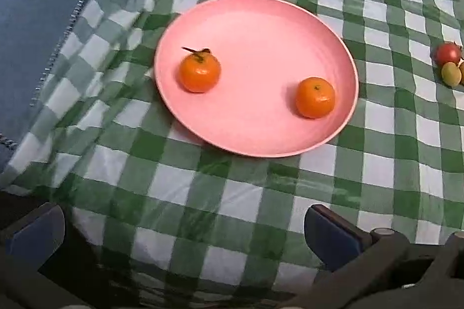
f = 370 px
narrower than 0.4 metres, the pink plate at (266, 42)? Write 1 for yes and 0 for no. 1
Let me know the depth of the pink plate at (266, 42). about 0.381 metres
